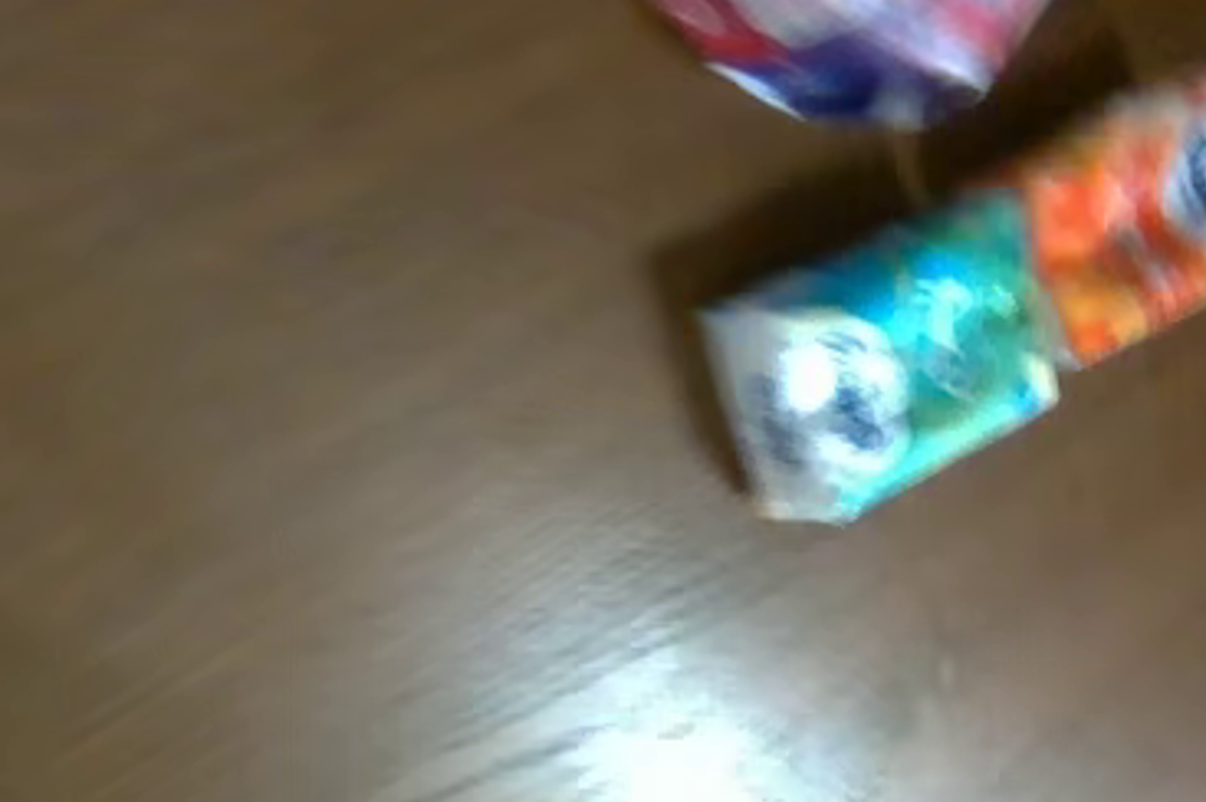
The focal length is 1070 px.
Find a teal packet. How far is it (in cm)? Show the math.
Position in the image: (885, 366)
Edge pixels: (846, 255), (935, 467)
Size in pixels = √((935 − 846)² + (467 − 255)²) = 230 px
Physical size ≈ 5.5 cm
Depth = focal length × physical size ÷ size in pixels = 1070 × 5.5 ÷ 230 = 25.6 cm
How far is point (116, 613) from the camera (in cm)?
21.1
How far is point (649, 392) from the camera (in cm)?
25.4
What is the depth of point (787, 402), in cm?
24.4
